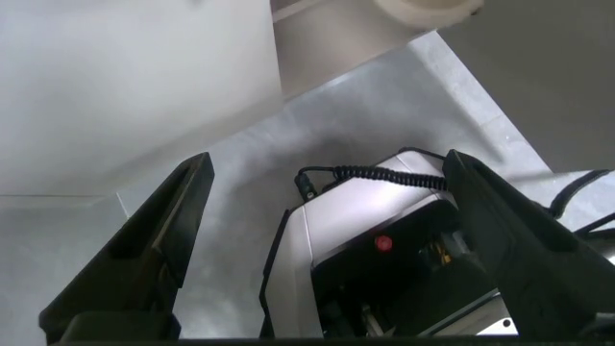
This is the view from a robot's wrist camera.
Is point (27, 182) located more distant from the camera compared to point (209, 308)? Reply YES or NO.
NO
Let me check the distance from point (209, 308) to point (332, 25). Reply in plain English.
Approximately 26.2 inches.
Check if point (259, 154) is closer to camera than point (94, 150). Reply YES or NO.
NO
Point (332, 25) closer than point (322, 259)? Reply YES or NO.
NO
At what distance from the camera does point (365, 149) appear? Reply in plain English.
I'd estimate 29.9 inches.
